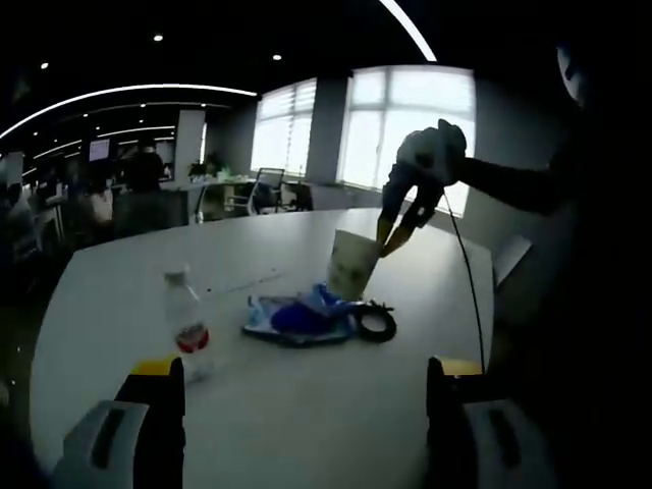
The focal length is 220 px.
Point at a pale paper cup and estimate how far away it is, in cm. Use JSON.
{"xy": [351, 265], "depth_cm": 25.8}
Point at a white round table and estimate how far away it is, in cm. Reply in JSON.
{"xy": [306, 409], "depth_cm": 24.8}
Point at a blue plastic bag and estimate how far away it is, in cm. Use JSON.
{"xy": [302, 317], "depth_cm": 40.5}
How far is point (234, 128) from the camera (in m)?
4.37
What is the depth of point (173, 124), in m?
3.75
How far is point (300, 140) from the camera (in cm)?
333.7
